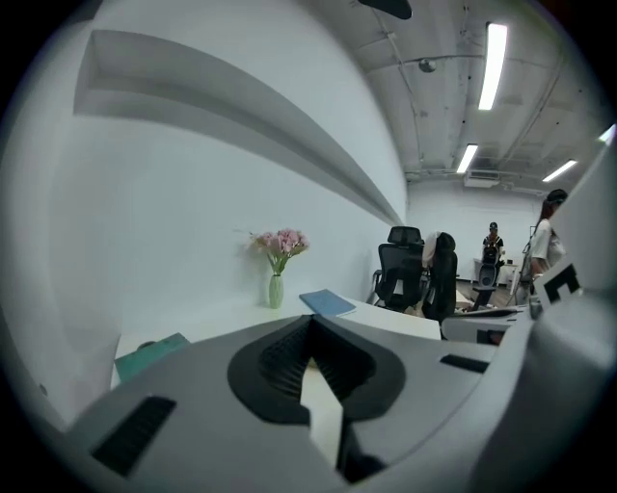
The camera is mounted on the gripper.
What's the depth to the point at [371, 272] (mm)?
1729 millimeters
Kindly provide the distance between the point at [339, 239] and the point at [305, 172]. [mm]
508 millimeters
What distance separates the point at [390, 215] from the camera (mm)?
2600 millimeters
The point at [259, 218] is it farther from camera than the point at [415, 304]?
no
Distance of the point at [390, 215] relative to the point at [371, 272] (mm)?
1529 millimeters
